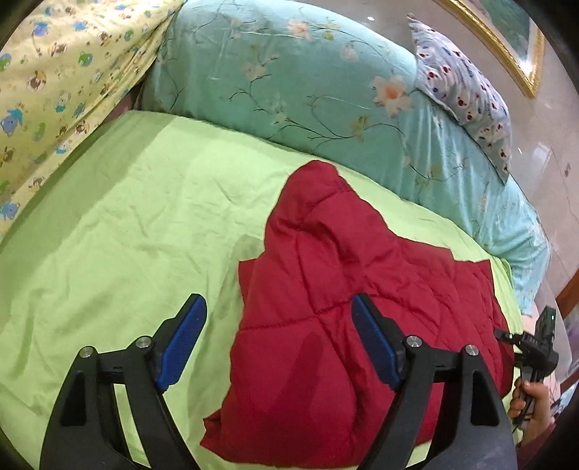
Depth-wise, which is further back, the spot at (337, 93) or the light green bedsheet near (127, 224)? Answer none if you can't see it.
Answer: spot at (337, 93)
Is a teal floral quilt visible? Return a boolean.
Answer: true
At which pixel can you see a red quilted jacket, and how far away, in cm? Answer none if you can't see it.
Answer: (344, 289), 17 cm
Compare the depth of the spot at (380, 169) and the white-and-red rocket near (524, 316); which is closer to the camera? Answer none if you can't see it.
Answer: none
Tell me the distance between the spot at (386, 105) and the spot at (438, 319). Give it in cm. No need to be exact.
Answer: 44
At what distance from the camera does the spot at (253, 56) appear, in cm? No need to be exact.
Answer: 35
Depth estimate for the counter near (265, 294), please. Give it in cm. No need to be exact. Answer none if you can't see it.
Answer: none
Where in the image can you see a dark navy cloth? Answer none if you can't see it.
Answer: none
